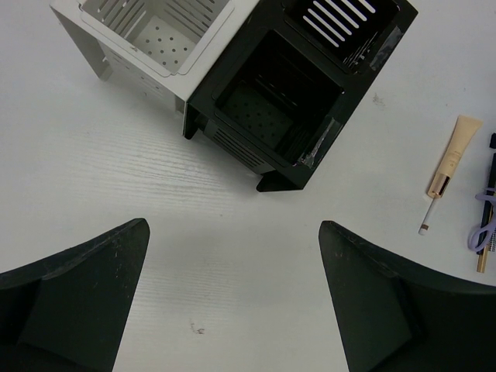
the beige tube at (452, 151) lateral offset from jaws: Right 0.28 meters
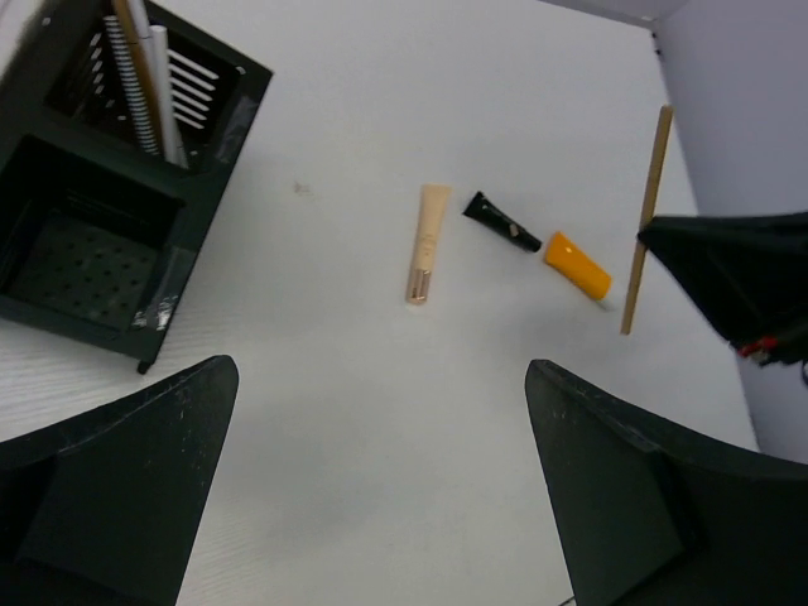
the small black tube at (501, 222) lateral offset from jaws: Right 0.11 meters
